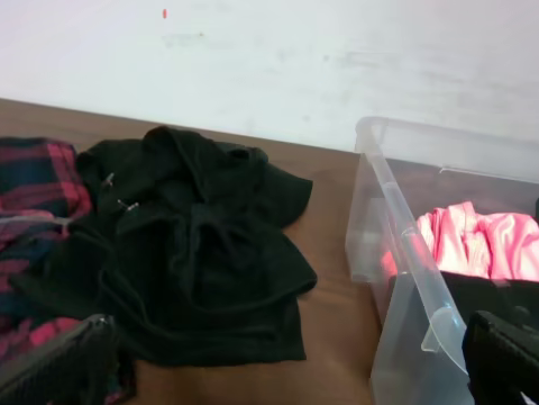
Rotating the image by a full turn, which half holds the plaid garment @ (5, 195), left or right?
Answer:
left
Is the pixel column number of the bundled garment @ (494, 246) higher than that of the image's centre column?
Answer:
yes
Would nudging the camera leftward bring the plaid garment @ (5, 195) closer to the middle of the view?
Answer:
yes
